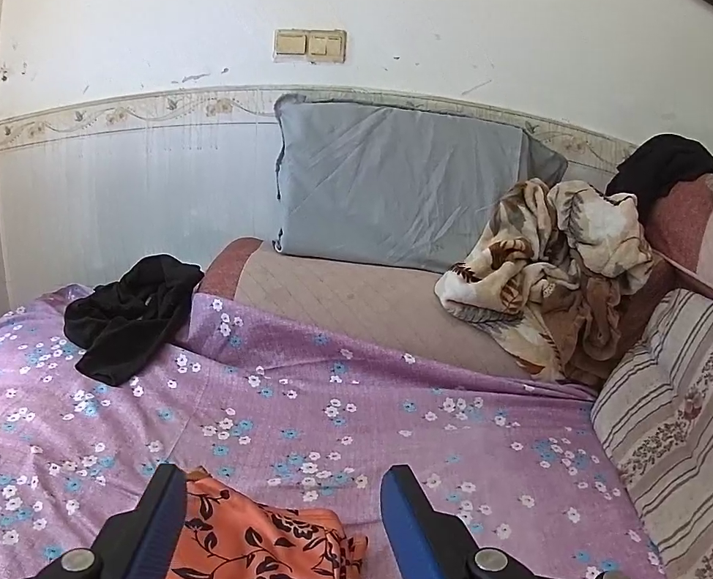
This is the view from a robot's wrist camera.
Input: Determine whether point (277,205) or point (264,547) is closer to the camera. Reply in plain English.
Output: Point (264,547) is nearer the lens.
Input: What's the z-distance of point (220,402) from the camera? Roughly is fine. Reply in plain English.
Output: Maybe 72 cm.
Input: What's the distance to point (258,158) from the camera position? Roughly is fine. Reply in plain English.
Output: Roughly 106 cm.
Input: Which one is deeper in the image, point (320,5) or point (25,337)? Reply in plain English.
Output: Point (320,5), it's more distant.
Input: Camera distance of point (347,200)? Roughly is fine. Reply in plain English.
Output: Maybe 96 cm.
